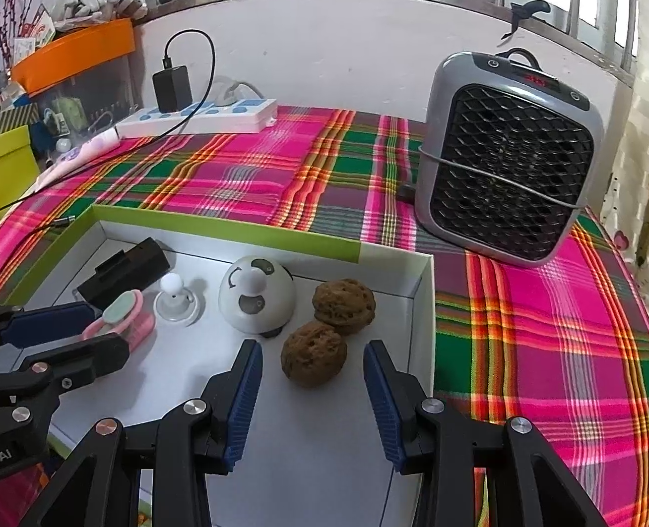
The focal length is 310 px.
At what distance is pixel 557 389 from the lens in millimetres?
127

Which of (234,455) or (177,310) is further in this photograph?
(177,310)

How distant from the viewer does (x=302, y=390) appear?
5.20 inches

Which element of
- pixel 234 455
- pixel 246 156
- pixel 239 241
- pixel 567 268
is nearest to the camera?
pixel 234 455

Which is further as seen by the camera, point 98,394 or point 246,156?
point 246,156

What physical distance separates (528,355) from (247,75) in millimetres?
550

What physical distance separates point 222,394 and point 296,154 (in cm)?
26.5

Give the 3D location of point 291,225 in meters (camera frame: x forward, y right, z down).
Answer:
(0.215, -0.023, -0.027)

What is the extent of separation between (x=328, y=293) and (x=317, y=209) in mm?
102

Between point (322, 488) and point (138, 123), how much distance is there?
474 mm

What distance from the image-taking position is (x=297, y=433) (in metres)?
0.118

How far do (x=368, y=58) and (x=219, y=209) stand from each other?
14.13 inches

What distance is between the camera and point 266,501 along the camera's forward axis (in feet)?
0.312

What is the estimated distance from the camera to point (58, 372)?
0.258 feet

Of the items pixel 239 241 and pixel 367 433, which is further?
pixel 239 241

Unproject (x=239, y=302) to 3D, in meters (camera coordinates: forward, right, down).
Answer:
(0.144, -0.041, 0.019)

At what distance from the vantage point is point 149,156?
12.29 inches

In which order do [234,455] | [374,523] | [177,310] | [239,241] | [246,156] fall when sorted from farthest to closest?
[246,156] → [239,241] → [177,310] → [374,523] → [234,455]

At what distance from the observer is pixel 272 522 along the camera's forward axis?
88 millimetres

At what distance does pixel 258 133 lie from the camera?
0.343 metres

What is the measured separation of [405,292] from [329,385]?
0.222ft

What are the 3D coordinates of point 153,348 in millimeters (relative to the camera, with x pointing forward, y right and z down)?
(142, -92, 46)

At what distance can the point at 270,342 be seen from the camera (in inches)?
5.88
